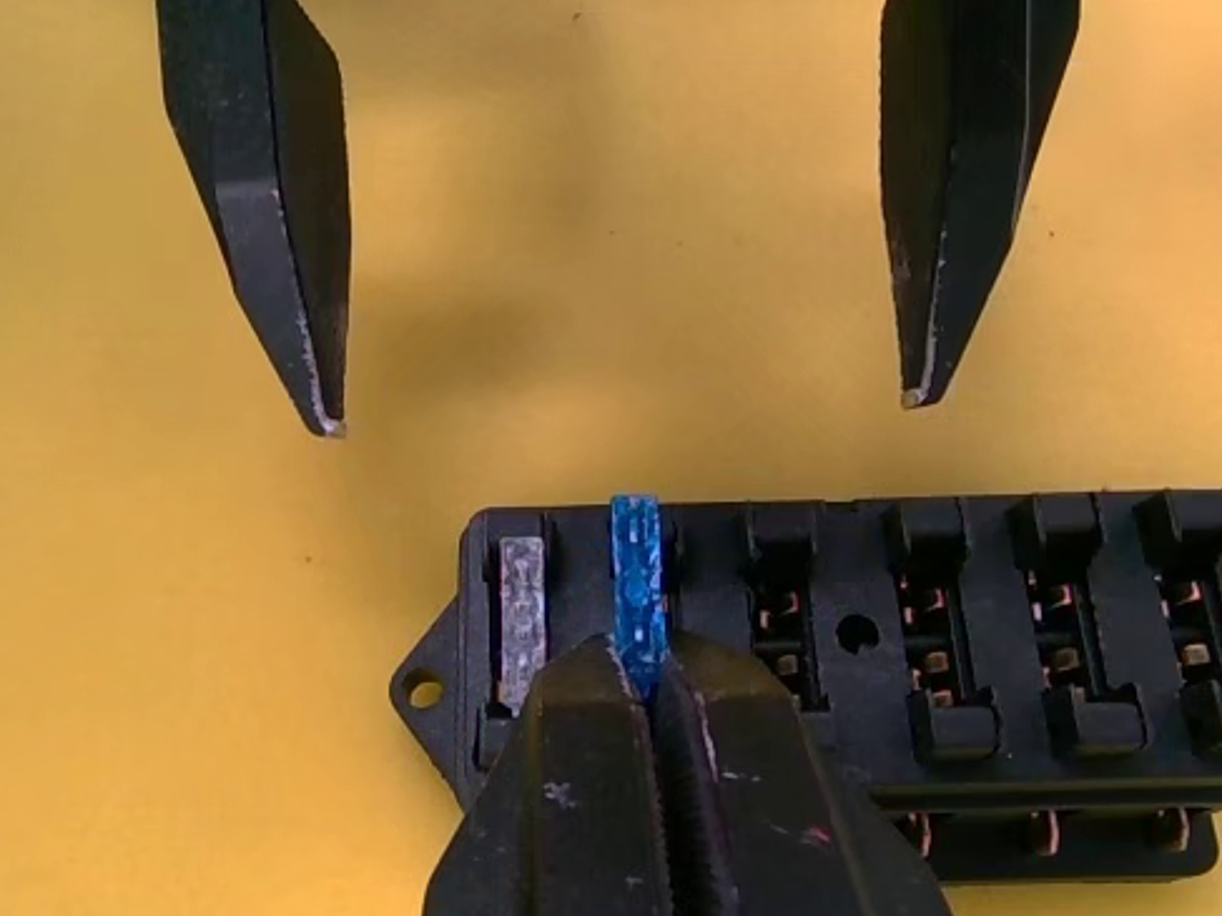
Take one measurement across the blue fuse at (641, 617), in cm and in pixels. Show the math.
Actual size: about 2.1 cm
Edges: (636, 497), (645, 698)
Apparent size = sqrt((645 - 636)^2 + (698 - 497)^2) = 201 px
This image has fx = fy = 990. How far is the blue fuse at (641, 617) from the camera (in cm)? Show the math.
Depth = focal length * actual size / apparent size = 990 * 2.1 / 201 = 10.3 cm
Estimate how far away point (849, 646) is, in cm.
10.5
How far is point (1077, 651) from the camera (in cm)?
10.3
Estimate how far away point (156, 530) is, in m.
0.14
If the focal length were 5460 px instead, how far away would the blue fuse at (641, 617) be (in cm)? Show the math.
Depth = focal length * actual size / apparent size = 5460 * 2.1 / 201 = 57.0 cm
